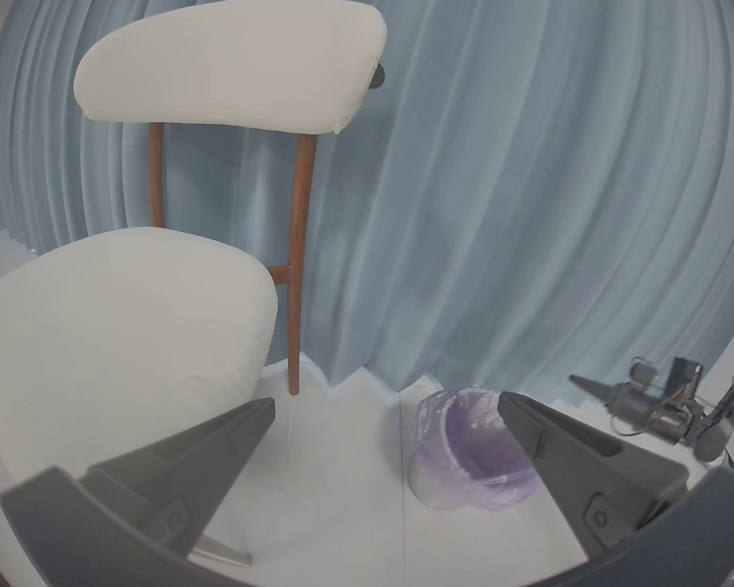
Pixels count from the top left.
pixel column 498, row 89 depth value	28.1 centimetres
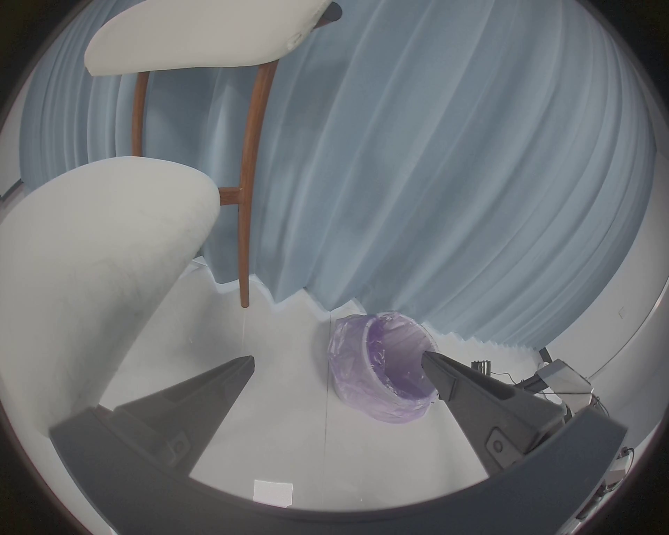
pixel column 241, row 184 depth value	28.5 centimetres
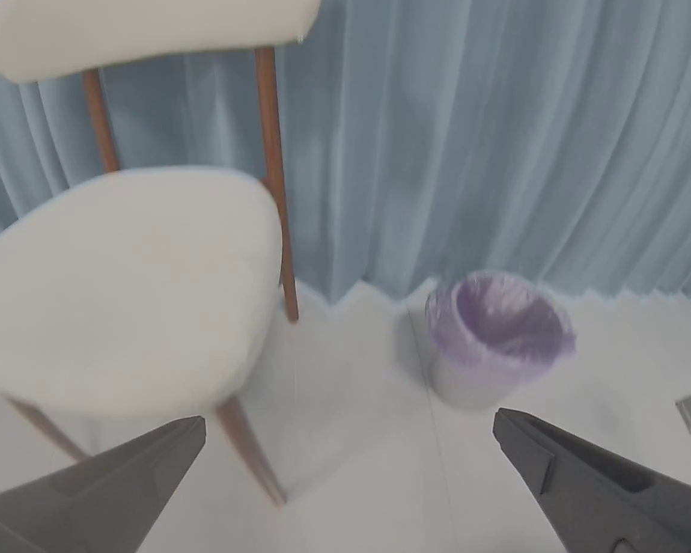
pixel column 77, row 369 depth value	17.1 centimetres
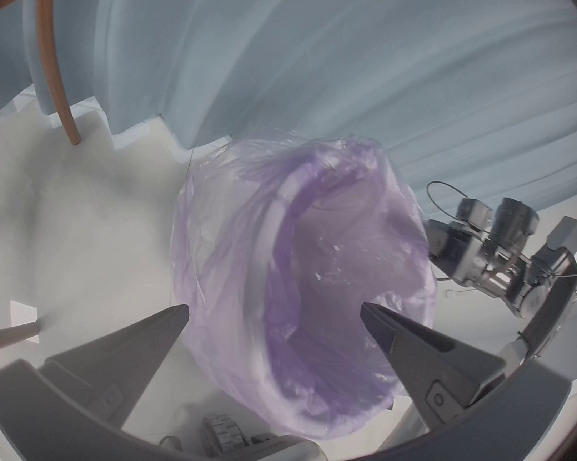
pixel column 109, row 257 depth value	28.2 centimetres
